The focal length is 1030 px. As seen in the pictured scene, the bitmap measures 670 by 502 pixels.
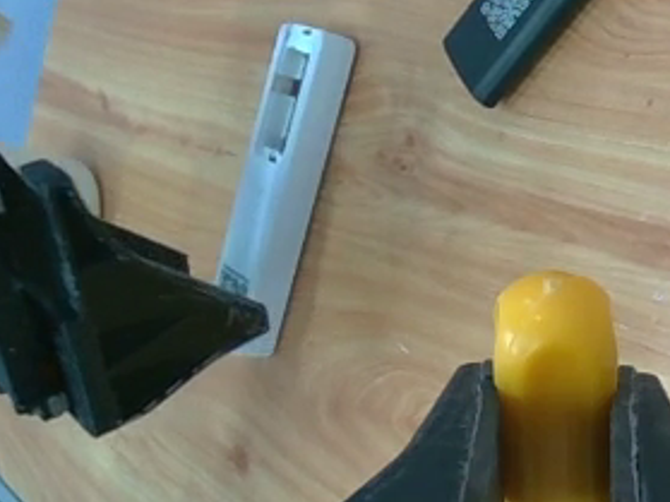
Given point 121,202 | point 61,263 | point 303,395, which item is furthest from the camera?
point 121,202

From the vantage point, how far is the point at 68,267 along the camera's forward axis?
37.8cm

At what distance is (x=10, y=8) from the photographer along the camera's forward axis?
2.610 ft

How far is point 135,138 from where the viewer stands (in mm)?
635

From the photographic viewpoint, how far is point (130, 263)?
0.396 metres

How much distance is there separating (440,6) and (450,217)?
89 millimetres

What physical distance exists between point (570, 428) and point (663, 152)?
0.716 ft

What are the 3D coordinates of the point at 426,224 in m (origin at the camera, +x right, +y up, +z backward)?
(0.037, 0.011, -0.415)

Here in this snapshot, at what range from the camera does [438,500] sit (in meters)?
0.094

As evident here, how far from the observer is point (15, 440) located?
28.48 inches

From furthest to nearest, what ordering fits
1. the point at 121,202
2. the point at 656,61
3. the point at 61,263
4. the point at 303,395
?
the point at 121,202 > the point at 303,395 > the point at 61,263 > the point at 656,61

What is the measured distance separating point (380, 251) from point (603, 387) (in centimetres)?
31.5

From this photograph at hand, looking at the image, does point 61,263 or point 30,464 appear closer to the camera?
point 61,263

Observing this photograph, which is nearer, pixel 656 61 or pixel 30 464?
pixel 656 61

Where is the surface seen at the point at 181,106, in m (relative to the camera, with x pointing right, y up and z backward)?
(-0.081, 0.079, -0.596)

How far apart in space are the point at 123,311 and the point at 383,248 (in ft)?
0.345

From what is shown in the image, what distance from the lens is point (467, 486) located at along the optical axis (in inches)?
3.84

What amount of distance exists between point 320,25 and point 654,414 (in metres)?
0.402

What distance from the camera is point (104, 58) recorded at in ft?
2.251

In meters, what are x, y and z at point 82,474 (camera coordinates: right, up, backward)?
(-0.142, -0.130, -0.639)

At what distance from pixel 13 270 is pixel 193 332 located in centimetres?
7.2

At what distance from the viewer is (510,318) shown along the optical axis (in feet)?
0.413
